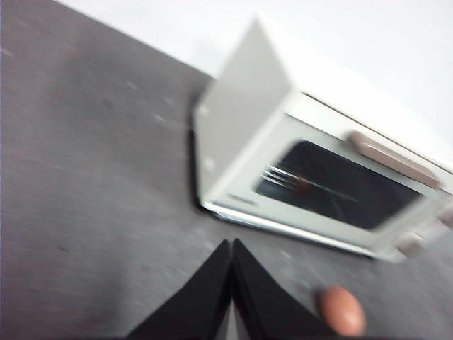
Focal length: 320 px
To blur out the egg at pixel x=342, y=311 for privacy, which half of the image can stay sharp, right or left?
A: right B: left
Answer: B
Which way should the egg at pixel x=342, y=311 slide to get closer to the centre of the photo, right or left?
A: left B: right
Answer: A
